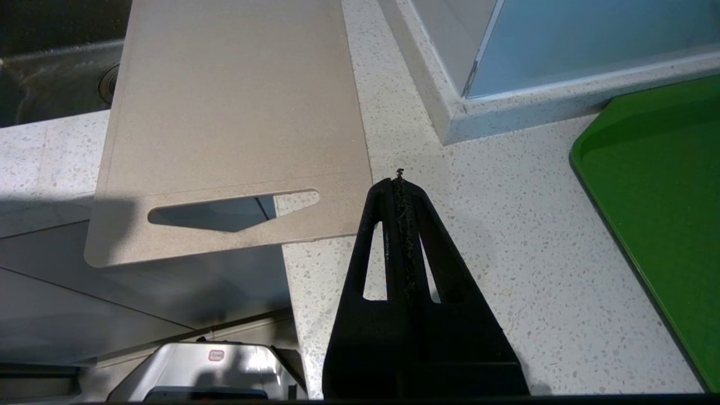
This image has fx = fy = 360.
The actual distance between the spot at pixel (x=354, y=105) and the spot at pixel (x=697, y=303) is close to 34.2 centimetres.
The spot at pixel (x=563, y=43) sits 29.0 centimetres from the camera.
A straight line from the spot at pixel (x=104, y=143) to the spot at pixel (x=80, y=72) would be 47.3 centimetres long.
The image puts the spot at pixel (x=697, y=303) at a depth of 28.5 centimetres.
Of the spot at pixel (x=166, y=304) and the spot at pixel (x=441, y=79), the one sitting further away is the spot at pixel (x=166, y=304).
Going straight from the spot at pixel (x=563, y=43) to the spot at pixel (x=166, y=304) covers 79.7 centimetres.
The camera depth at the spot at pixel (x=104, y=143) is 35.3 centimetres.
The spot at pixel (x=80, y=72) appears at a camera distance of 68.2 centimetres.
